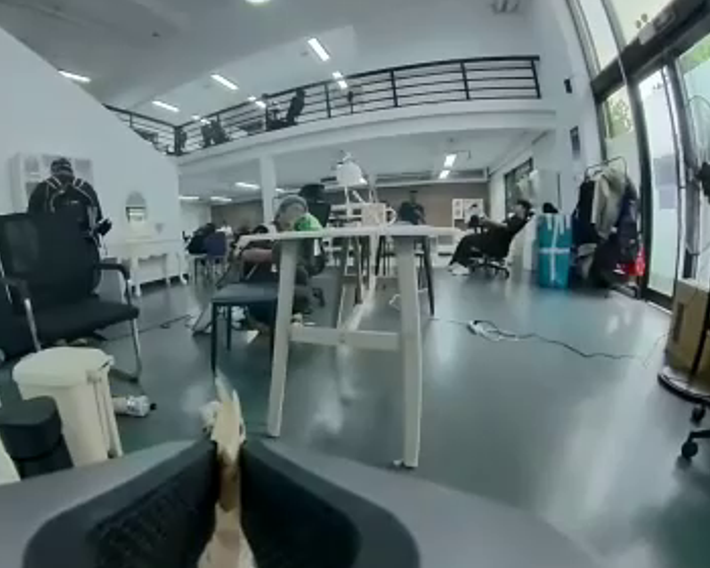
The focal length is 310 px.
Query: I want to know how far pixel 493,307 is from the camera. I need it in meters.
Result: Pixel 493,307 sits about 2.919m away.
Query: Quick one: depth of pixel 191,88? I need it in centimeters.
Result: I'd estimate 562.7cm.
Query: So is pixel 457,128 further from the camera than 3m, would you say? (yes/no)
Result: Yes.
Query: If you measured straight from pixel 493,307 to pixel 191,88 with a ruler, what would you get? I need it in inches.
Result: My estimate is 283.2in.
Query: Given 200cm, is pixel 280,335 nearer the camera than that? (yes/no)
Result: Yes.
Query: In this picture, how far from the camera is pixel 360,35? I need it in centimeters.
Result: Roughly 503.4cm.
